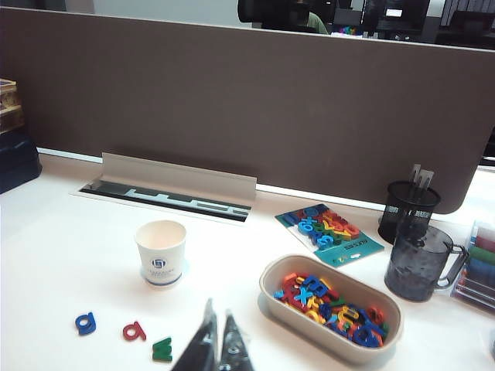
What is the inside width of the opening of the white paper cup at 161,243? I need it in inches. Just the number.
2.5
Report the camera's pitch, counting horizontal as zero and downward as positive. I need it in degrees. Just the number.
28
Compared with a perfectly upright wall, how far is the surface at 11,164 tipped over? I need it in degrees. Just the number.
0
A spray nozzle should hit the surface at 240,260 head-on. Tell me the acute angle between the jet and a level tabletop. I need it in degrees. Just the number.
90
